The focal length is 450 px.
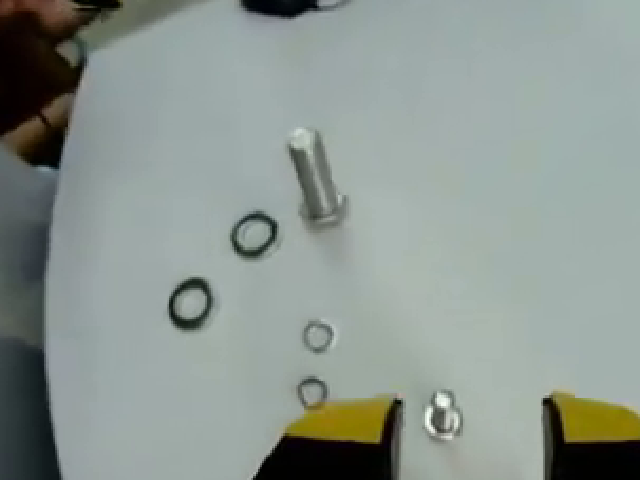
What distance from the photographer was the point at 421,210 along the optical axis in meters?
0.28

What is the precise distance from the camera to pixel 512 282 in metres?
0.24

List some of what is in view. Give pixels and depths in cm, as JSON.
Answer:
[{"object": "small bolt", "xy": [442, 417], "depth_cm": 21.0}]

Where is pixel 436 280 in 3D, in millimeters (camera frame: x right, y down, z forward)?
(67, 24, 254)

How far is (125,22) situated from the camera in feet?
7.79

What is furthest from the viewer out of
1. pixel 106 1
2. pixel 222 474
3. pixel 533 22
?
pixel 533 22

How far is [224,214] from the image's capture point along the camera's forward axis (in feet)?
1.03

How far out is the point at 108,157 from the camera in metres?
0.38

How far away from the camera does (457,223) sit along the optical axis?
27.2cm

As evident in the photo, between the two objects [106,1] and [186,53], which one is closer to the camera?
[106,1]

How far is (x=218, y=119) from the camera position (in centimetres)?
37.5

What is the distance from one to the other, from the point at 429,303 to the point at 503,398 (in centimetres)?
6.8

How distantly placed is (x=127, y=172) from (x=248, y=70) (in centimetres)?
14.8

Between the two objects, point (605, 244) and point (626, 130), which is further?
point (626, 130)

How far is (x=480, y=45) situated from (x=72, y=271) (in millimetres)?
405

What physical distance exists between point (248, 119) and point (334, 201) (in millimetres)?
136

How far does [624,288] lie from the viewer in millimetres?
220

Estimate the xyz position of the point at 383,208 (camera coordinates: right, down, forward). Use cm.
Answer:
(4.1, -2.1, 28.9)
